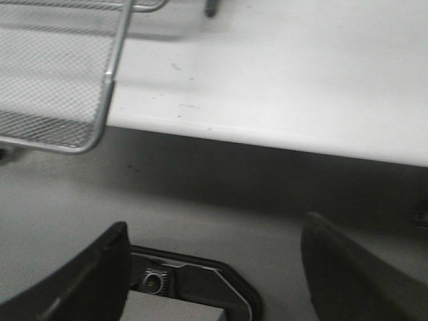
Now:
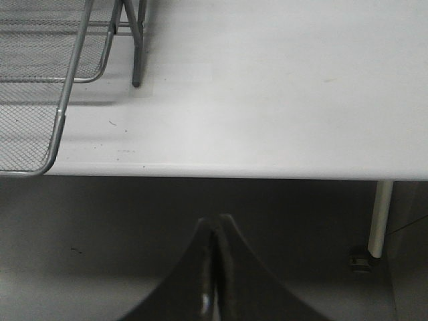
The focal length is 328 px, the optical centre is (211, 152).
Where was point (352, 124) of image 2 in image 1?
out of view
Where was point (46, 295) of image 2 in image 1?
[105, 206]
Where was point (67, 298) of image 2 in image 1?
[123, 211]
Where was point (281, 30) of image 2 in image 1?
out of view
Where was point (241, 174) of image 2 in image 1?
[338, 153]
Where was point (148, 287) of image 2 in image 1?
[199, 213]
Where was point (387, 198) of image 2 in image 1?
out of view
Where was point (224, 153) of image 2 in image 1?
[318, 123]
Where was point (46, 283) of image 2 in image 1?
[105, 195]
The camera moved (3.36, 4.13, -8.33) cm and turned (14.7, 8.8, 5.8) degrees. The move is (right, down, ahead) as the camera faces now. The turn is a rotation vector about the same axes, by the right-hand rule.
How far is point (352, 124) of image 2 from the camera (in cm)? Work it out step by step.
In image 1: out of view, so can't triangulate
Depth by eye ≈ 38.7 cm
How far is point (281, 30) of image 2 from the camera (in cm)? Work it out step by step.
In image 1: out of view, so can't triangulate
Depth by eye ≈ 45.3 cm
